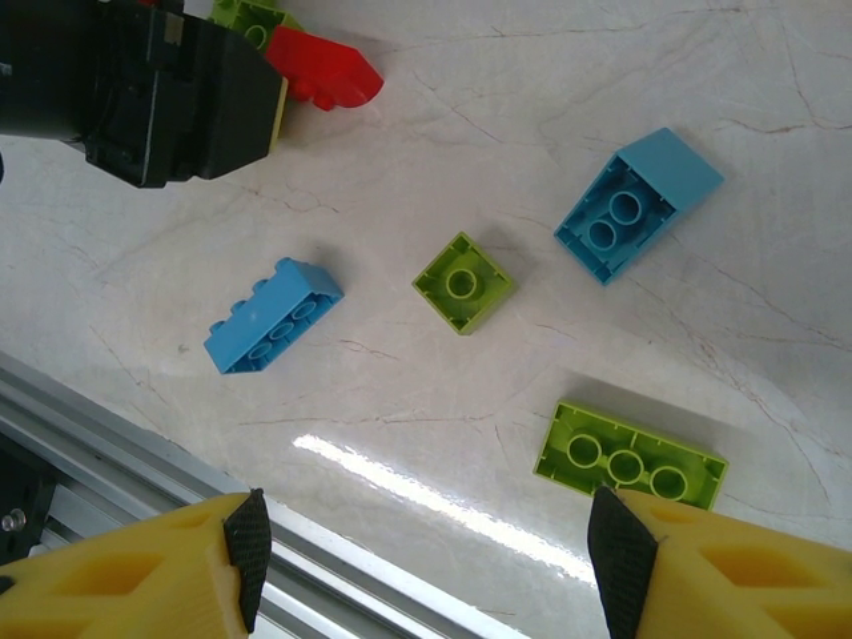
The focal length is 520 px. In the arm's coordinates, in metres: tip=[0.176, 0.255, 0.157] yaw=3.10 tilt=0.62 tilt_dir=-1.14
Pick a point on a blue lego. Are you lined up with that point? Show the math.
Blue lego: pixel (655, 179)
Going straight down, the gripper lands at: (529, 425)
Error right in the picture ~ 0.052 m
Error up in the picture ~ 0.092 m
Picture right, in the arm's axes = (cos(yaw), sin(yaw)) = (cos(3.10), sin(3.10)) = (-0.999, 0.042)
Picture up, in the arm's axes = (-sin(yaw), cos(yaw)) = (-0.042, -0.999)
Move = error right * picture right + error up * picture up = 0.052 * (-0.999, 0.042) + 0.092 * (-0.042, -0.999) = (-0.056, -0.090) m
Goal = tip + move = (0.176, 0.255) + (-0.056, -0.090) = (0.120, 0.165) m
Length of the move = sqrt((-0.056)**2 + (-0.090)**2) = 0.106 m
Lined up (within 0.02 m)? 0.106 >= 0.02, so no
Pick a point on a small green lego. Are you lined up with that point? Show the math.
Small green lego: pixel (466, 285)
Going straight down, the gripper lands at: (529, 425)
Error right in the picture ~ -0.024 m
Error up in the picture ~ 0.062 m
Picture right, in the arm's axes = (cos(yaw), sin(yaw)) = (cos(3.10), sin(3.10)) = (-0.999, 0.042)
Picture up, in the arm's axes = (-sin(yaw), cos(yaw)) = (-0.042, -0.999)
Move = error right * picture right + error up * picture up = -0.024 * (-0.999, 0.042) + 0.062 * (-0.042, -0.999) = (0.021, -0.063) m
Goal = tip + move = (0.176, 0.255) + (0.021, -0.063) = (0.197, 0.192) m
Length of the move = sqrt(0.021**2 + (-0.063)**2) = 0.066 m
Lined up (within 0.02 m)? 0.066 >= 0.02, so no
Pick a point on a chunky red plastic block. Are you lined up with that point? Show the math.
Chunky red plastic block: pixel (326, 72)
Going straight down, the gripper lands at: (529, 425)
Error right in the picture ~ -0.082 m
Error up in the picture ~ 0.161 m
Picture right, in the arm's axes = (cos(yaw), sin(yaw)) = (cos(3.10), sin(3.10)) = (-0.999, 0.042)
Picture up, in the arm's axes = (-sin(yaw), cos(yaw)) = (-0.042, -0.999)
Move = error right * picture right + error up * picture up = -0.082 * (-0.999, 0.042) + 0.161 * (-0.042, -0.999) = (0.075, -0.164) m
Goal = tip + move = (0.176, 0.255) + (0.075, -0.164) = (0.251, 0.091) m
Length of the move = sqrt(0.075**2 + (-0.164)**2) = 0.180 m
Lined up (within 0.02 m)? 0.180 >= 0.02, so no
